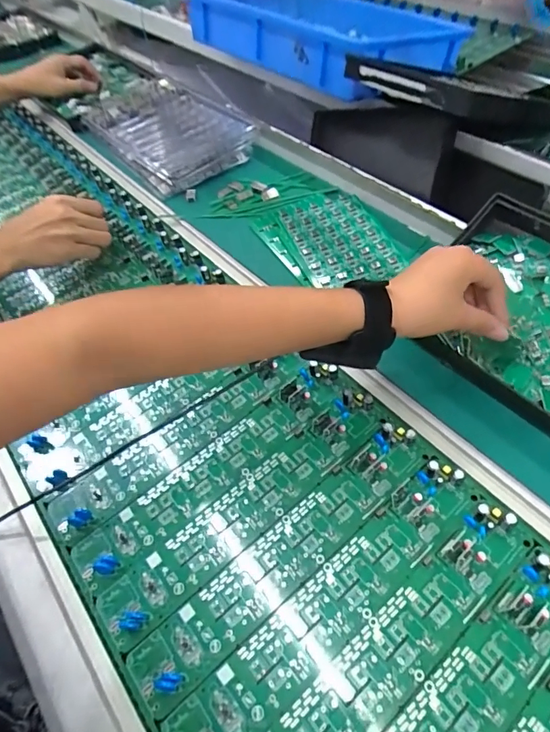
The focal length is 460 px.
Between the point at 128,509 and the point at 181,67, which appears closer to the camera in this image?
the point at 128,509

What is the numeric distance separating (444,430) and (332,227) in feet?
0.948

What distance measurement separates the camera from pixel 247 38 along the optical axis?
744mm

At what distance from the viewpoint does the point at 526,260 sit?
430mm

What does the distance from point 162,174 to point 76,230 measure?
0.178 m

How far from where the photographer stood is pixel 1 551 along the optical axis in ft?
1.208

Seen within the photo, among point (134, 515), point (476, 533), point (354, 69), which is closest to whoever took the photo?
point (476, 533)

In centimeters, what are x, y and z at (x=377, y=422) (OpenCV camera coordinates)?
(9.3, 5.1, 41.5)

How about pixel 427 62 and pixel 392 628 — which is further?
pixel 427 62

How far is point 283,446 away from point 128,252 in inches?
13.36

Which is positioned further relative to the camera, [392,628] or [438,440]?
[438,440]

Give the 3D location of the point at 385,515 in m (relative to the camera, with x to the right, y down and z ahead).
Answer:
(0.088, 0.119, 0.364)

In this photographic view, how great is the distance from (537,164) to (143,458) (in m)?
0.557

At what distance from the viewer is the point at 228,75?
95.8 cm

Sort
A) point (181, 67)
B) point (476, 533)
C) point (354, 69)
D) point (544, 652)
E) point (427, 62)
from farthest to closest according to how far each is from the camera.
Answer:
point (181, 67) → point (427, 62) → point (354, 69) → point (476, 533) → point (544, 652)

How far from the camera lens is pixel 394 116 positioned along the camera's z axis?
0.587 metres

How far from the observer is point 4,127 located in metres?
0.827

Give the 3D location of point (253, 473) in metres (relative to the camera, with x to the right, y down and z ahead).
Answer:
(-0.018, 0.093, 0.397)

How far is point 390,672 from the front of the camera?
1.003 feet

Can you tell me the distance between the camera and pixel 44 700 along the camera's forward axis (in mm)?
311

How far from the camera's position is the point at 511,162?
0.553m

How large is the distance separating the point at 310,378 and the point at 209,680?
25.3 cm

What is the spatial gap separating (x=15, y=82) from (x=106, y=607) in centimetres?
96.2
